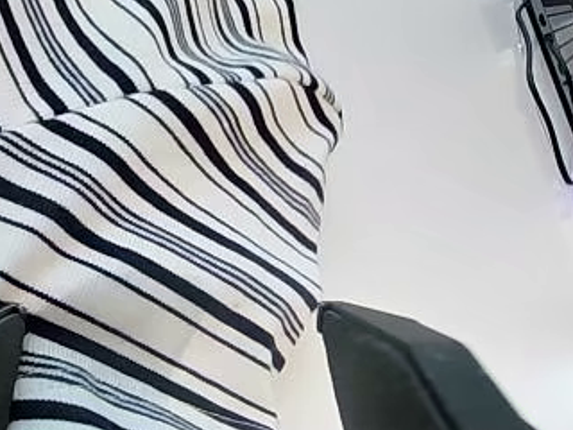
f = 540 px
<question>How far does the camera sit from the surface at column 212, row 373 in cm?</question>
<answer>Roughly 12.3 centimetres</answer>
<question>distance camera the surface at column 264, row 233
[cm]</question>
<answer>Roughly 15.3 centimetres</answer>
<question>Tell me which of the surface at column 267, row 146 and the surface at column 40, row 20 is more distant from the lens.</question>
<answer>The surface at column 267, row 146</answer>
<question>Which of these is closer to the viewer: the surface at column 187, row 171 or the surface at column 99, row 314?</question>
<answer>The surface at column 99, row 314</answer>
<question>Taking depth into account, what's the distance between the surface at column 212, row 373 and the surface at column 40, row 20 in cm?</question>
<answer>Roughly 8.9 centimetres</answer>
